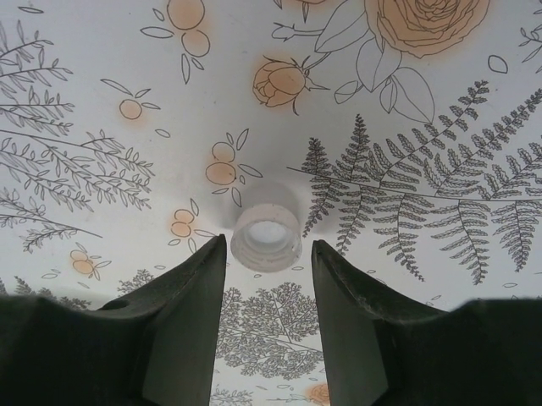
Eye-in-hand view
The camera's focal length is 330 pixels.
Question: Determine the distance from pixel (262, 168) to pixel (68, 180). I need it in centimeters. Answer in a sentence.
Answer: The distance separating pixel (262, 168) and pixel (68, 180) is roughly 8.7 centimetres.

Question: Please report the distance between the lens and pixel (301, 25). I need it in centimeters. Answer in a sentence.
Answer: The depth at pixel (301, 25) is 11.2 centimetres.

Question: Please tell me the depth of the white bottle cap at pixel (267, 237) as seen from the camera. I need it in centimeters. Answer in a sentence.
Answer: The camera sees the white bottle cap at pixel (267, 237) at a depth of 14.9 centimetres.

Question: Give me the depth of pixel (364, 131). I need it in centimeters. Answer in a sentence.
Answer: Measured from the camera, pixel (364, 131) is 13.1 centimetres away.

